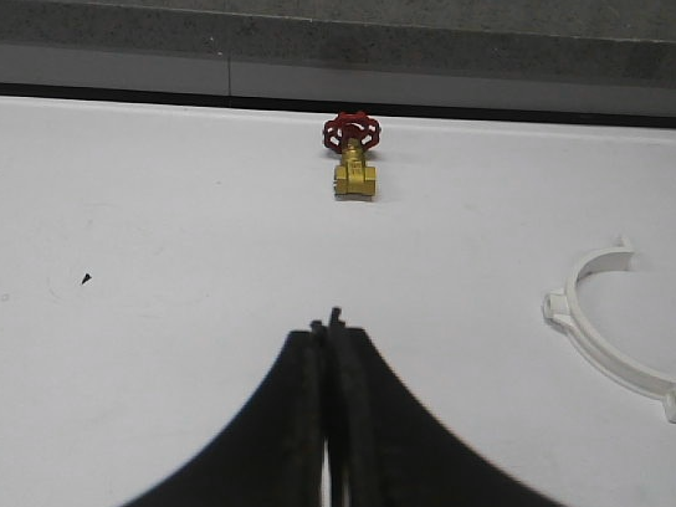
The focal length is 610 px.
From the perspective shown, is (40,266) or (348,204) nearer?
(40,266)

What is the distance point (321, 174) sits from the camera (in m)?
0.537

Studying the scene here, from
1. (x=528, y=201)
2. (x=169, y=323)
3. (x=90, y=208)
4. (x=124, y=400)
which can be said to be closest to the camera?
(x=124, y=400)

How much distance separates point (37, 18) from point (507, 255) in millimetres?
448

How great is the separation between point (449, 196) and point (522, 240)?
73mm

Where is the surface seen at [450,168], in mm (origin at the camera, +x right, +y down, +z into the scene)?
(103, -78, 560)

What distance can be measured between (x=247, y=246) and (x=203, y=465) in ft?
1.305

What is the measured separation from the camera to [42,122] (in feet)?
1.806

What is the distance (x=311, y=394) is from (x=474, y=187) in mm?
473

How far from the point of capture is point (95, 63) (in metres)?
0.561

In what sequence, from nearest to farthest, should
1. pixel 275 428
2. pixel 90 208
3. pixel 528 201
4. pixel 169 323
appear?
pixel 275 428
pixel 169 323
pixel 90 208
pixel 528 201

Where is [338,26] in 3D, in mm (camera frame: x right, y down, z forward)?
(1, -203, 541)

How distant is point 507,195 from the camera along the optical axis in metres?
0.538

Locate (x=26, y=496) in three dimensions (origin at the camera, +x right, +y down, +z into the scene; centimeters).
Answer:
(-16.2, 12.6, 32.2)

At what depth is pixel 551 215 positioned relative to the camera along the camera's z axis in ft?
1.722

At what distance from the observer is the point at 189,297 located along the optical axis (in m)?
0.425

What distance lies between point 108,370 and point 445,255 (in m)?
0.257

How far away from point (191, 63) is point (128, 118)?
0.079 m

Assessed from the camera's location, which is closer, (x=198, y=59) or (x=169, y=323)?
(x=169, y=323)

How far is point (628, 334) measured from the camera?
0.438m

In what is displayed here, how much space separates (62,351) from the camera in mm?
385

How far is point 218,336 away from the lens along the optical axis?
404mm

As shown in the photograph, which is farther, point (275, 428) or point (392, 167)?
point (392, 167)
